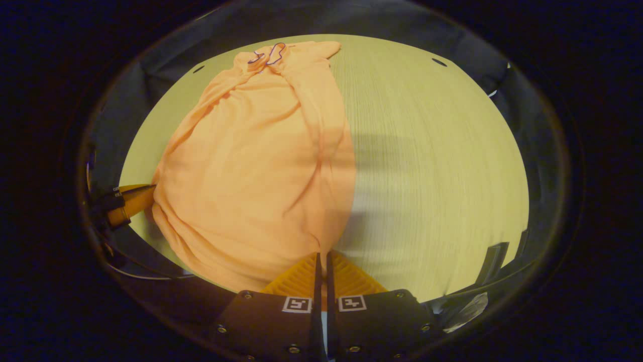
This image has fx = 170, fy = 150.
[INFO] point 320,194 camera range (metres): 0.143
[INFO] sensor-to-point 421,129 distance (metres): 0.158
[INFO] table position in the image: 432,166
